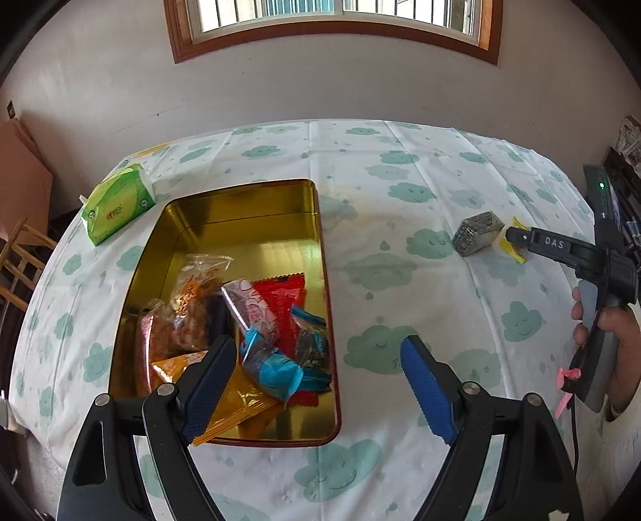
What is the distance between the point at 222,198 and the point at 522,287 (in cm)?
35.8

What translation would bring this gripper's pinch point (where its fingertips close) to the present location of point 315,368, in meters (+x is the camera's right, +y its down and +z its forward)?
(-0.002, 0.029, 0.026)

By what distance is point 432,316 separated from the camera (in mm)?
205

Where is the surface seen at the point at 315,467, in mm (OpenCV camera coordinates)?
(-3, 142, 139)

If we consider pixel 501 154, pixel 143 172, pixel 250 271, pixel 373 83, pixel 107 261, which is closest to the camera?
pixel 250 271

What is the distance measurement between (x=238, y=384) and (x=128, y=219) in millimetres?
334

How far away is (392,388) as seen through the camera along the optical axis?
172 millimetres

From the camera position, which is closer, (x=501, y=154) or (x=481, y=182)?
(x=481, y=182)

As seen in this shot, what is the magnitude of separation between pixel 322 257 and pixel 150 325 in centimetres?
14.6

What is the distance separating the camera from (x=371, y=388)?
0.569ft

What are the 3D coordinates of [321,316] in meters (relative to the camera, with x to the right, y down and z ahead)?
(0.002, 0.038, 0.211)

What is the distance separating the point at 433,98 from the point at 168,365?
4.403ft

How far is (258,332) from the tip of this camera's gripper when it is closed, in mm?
46

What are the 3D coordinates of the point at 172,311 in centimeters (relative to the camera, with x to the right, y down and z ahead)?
(-12.0, 3.2, 17.5)

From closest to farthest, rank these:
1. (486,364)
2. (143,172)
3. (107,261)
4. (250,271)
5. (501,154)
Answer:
(486,364) → (250,271) → (107,261) → (143,172) → (501,154)

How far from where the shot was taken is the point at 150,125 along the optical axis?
3.079 feet

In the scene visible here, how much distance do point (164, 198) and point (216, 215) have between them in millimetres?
155

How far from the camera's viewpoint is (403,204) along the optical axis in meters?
0.292

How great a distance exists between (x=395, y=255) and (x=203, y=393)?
0.218m

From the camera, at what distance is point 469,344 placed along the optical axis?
186mm

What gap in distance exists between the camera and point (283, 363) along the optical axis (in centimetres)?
14.3

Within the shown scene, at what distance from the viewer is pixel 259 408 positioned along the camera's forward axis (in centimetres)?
14.5

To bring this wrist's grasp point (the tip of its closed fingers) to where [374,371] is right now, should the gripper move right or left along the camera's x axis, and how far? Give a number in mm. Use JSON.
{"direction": "right", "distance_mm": 45}

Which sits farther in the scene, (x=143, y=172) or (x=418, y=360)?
(x=143, y=172)

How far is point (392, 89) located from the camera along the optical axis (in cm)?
87.3

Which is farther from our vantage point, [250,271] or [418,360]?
[250,271]

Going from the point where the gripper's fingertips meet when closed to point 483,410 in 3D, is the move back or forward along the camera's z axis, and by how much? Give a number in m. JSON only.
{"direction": "back", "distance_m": 0.074}
